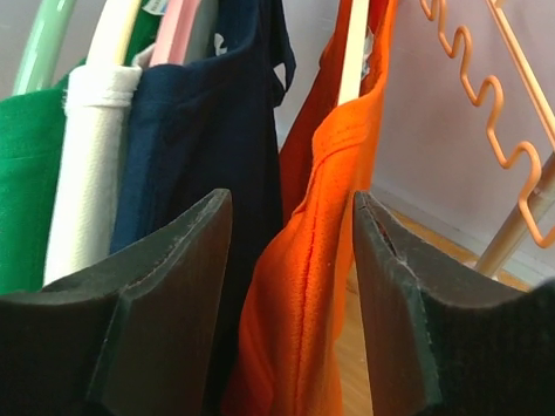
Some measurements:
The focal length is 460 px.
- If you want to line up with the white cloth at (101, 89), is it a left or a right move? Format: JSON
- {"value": "left"}
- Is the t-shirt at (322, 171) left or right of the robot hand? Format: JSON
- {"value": "right"}
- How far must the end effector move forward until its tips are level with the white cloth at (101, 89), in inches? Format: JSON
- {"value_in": 1}
